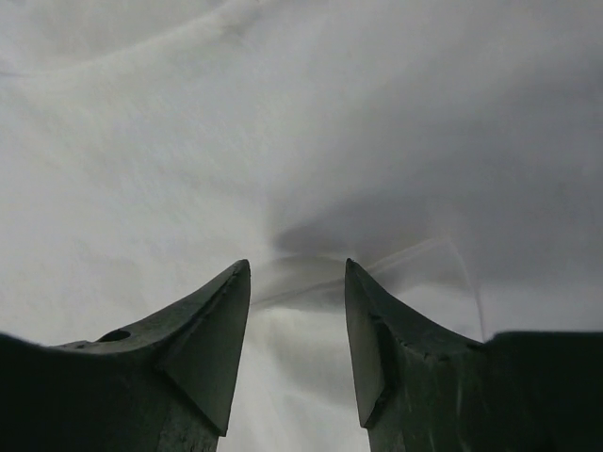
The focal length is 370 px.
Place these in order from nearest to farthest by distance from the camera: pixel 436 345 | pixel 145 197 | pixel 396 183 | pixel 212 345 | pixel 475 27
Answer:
pixel 436 345 → pixel 212 345 → pixel 475 27 → pixel 396 183 → pixel 145 197

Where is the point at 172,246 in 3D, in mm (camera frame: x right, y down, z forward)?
(-66, 11, 179)

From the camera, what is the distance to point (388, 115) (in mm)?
133

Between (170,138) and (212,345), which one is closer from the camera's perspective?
(212,345)

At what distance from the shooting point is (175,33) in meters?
0.14

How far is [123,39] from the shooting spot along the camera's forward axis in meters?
0.15

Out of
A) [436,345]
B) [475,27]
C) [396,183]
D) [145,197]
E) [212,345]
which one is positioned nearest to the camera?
[436,345]

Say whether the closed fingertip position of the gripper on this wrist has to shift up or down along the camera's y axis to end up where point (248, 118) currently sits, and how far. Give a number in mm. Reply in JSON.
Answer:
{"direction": "up", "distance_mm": 61}

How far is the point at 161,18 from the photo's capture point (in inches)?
5.62

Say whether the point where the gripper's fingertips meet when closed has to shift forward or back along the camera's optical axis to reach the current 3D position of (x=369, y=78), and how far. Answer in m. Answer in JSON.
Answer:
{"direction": "back", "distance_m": 0.019}

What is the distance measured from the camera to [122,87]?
0.16 metres

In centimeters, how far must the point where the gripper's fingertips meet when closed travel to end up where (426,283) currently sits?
5.4

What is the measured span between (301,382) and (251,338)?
3.5cm

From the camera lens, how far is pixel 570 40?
0.366 ft

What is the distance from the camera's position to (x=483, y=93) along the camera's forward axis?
0.12m

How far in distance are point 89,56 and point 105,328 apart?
0.15 meters

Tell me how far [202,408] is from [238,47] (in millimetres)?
122

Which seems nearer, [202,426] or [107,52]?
[202,426]

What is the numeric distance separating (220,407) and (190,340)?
3.7 cm

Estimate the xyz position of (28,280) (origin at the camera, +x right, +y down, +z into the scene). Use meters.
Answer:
(-0.167, 0.033, 0.218)

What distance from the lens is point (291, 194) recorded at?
15.3 cm

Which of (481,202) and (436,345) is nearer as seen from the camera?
(436,345)

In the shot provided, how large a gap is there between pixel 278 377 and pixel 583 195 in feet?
0.51

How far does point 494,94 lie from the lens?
12.2 centimetres

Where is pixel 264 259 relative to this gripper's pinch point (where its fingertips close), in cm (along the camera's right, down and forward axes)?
(-1.5, -0.3, 1.8)

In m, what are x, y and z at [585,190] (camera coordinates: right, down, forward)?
(0.094, -0.011, 0.125)

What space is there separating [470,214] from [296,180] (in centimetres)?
6.8
